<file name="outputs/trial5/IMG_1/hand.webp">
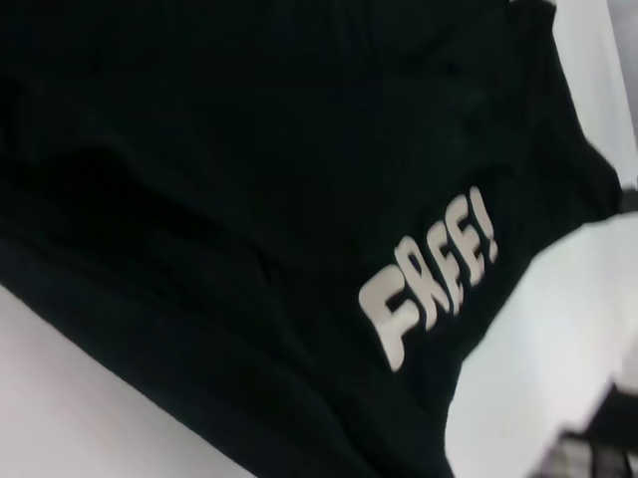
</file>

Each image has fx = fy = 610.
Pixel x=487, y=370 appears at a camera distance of 39.4 cm.
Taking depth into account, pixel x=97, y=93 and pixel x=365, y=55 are 16.7 cm apart.
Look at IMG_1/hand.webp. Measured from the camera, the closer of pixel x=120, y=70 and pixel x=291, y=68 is pixel x=120, y=70.
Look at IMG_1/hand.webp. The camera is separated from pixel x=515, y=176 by 46.2 cm.
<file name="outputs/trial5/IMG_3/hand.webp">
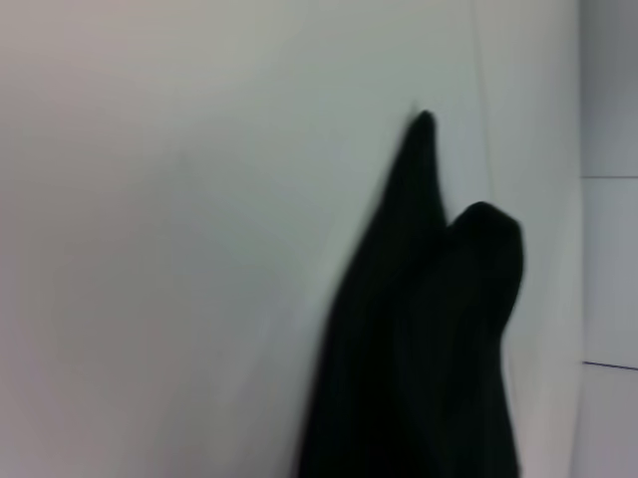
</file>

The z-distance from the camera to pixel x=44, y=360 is 9.7 cm.
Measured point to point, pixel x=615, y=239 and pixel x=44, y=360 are 107.3 cm apart.
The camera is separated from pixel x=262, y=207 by 15.3 cm.
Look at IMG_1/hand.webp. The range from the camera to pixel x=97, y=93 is 20.7 cm.
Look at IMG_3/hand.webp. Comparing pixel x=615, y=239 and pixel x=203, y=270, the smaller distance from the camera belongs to pixel x=203, y=270.
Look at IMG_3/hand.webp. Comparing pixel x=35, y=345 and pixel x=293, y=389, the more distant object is pixel x=293, y=389.
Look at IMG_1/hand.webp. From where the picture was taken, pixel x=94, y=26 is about 20.9 cm away.
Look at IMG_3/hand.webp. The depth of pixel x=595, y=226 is 102.4 cm.
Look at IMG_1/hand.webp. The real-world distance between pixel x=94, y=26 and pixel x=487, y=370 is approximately 30.7 cm.
